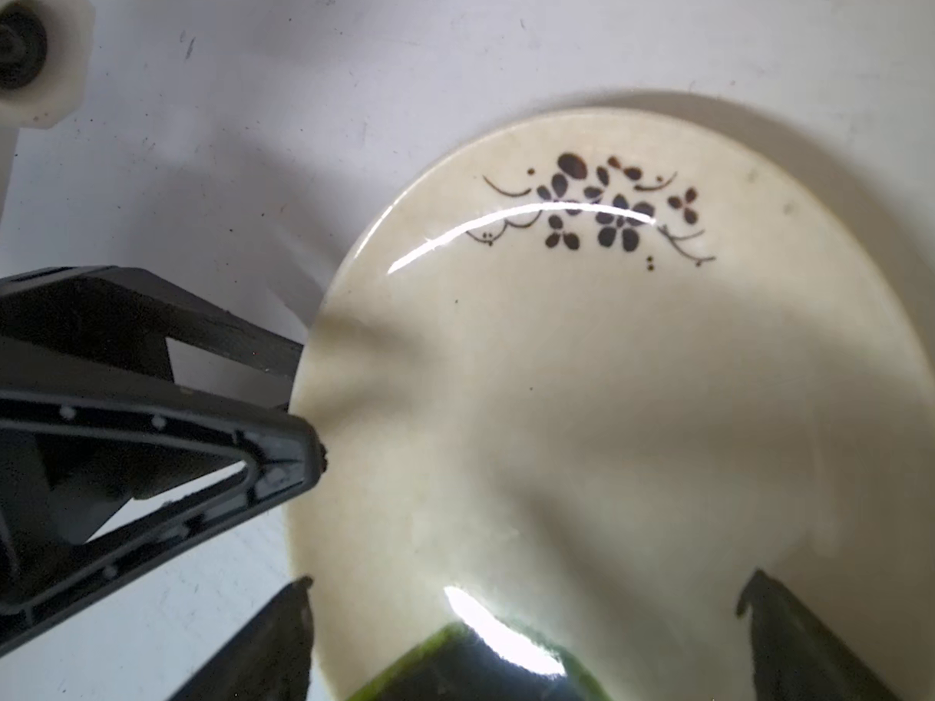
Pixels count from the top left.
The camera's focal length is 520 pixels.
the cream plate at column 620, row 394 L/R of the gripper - right
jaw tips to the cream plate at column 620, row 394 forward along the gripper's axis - 3.6 centimeters
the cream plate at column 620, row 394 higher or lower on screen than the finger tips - higher
